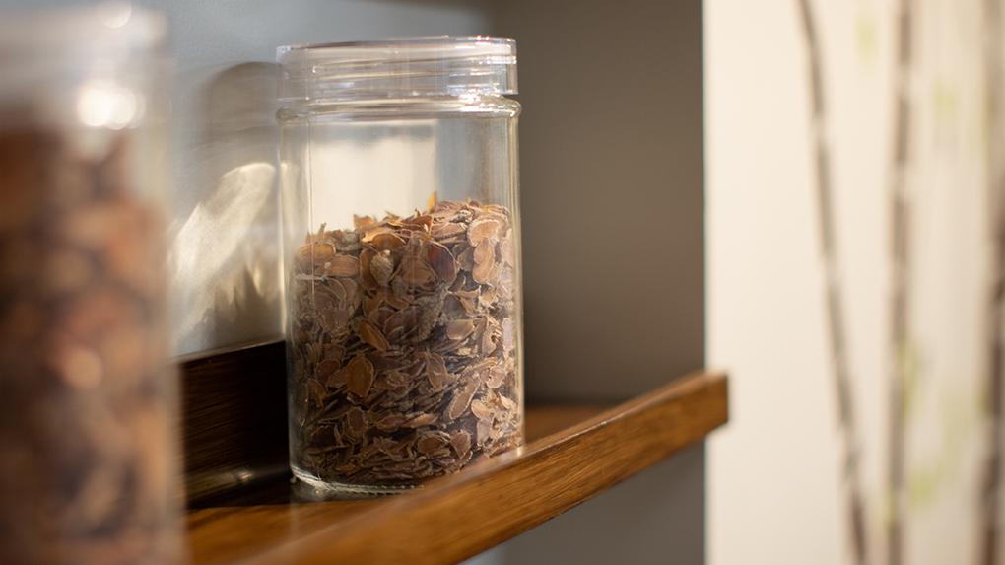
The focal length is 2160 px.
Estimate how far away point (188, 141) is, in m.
0.822
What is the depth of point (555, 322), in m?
1.067
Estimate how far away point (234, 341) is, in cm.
85.8
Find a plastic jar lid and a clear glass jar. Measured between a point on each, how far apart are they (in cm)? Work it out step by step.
Plastic jar lid: pixel (400, 68), depth ≈ 79.8 cm
Clear glass jar: pixel (8, 328), depth ≈ 55.6 cm
Gap in the image plane ≈ 14.0 cm
Depth gap = 79.8 - 55.6 = 24.2 cm
Total distance = √(gap in the image plane² + depth gap²) = √(14.0² + 24.2²) = 28.0 cm
